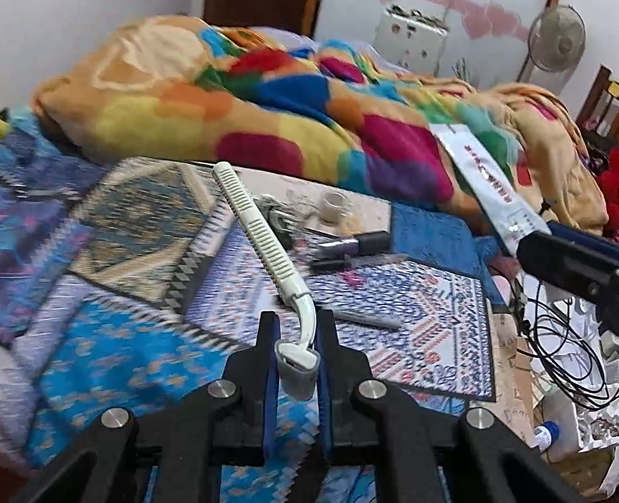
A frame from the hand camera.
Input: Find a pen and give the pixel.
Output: (366, 319)
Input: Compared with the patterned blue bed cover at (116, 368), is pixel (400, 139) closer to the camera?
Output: no
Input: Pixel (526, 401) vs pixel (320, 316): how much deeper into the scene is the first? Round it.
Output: 27 cm
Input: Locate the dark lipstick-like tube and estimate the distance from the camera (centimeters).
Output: (354, 242), 39 cm
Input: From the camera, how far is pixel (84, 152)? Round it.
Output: 52 cm
